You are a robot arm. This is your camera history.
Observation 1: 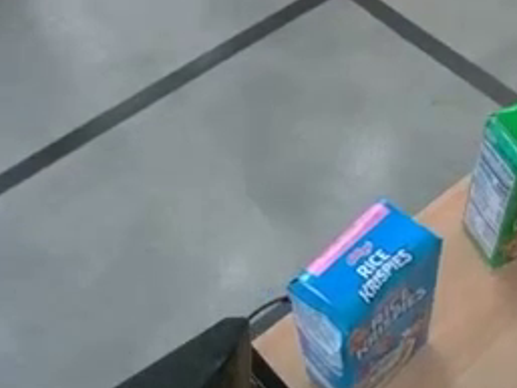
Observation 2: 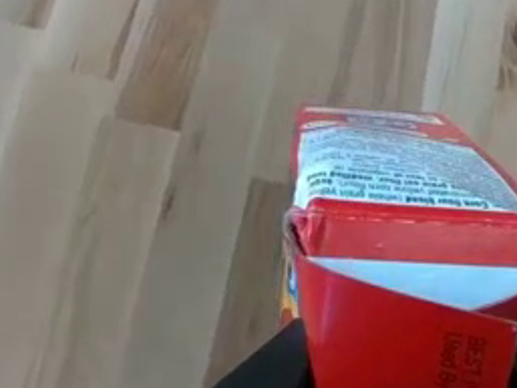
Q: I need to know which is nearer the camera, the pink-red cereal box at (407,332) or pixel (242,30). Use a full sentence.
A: Between the pink-red cereal box at (407,332) and pixel (242,30), the one that comes first in depth is the pink-red cereal box at (407,332).
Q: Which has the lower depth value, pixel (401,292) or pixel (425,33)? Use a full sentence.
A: Out of pixel (401,292) and pixel (425,33), closest to the camera is pixel (401,292).
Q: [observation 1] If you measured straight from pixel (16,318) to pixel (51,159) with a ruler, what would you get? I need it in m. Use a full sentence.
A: The estimated distance from pixel (51,159) to pixel (16,318) is 0.52 m.
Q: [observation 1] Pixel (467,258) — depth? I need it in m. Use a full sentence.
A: The image puts pixel (467,258) at a depth of 0.45 m.
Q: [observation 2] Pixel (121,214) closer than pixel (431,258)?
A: no
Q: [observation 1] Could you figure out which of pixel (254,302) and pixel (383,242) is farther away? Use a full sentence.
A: Looking at pixel (254,302) and pixel (383,242), the one further back is pixel (254,302).
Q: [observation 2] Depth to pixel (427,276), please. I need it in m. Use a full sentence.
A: Measured from the camera, pixel (427,276) is 0.08 m away.
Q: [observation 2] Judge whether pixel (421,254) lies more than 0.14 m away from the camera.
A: no
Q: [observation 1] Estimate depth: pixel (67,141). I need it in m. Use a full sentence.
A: Relative to the camera, pixel (67,141) sits at a depth of 2.04 m.
